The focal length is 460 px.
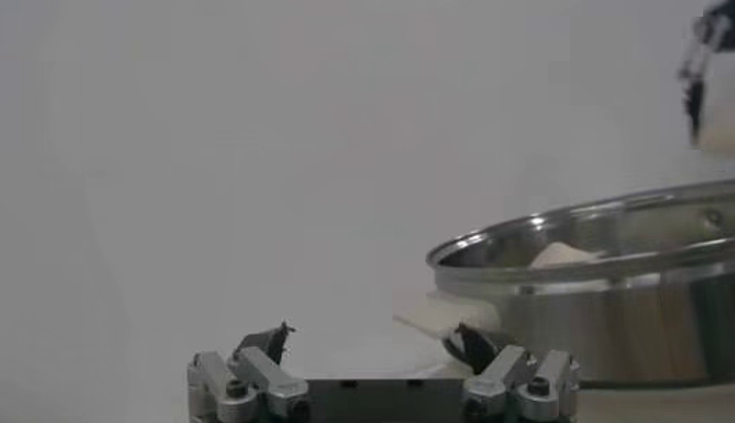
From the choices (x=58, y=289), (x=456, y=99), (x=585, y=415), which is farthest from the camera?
(x=456, y=99)

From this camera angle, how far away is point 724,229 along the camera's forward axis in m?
0.404

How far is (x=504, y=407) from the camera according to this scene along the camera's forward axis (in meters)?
0.152

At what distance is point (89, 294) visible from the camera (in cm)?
60.2

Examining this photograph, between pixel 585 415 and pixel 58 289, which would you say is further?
pixel 58 289

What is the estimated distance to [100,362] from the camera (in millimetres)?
607

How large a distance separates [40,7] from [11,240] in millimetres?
306

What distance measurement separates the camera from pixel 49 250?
0.590 m

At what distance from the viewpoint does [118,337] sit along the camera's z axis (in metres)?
0.612

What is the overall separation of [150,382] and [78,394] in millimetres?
96

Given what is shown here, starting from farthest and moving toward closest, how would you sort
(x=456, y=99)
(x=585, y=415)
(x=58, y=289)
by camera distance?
(x=456, y=99), (x=58, y=289), (x=585, y=415)

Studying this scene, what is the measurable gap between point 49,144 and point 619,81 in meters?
0.873

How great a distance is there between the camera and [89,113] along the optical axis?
1.963 feet

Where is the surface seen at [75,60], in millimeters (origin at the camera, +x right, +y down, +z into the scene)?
(-387, -200, 593)

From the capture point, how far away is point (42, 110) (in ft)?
1.918

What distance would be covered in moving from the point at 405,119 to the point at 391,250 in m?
0.199

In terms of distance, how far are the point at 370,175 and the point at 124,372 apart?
1.477ft

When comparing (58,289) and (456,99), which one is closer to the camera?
(58,289)

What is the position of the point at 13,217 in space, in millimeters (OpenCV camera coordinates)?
(-468, 7, 579)

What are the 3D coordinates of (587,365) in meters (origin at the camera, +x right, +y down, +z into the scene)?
(0.123, 0.086, 0.256)

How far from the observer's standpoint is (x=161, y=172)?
2.038 ft

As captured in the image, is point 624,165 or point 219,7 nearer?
point 219,7

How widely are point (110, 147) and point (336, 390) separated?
57.5 centimetres
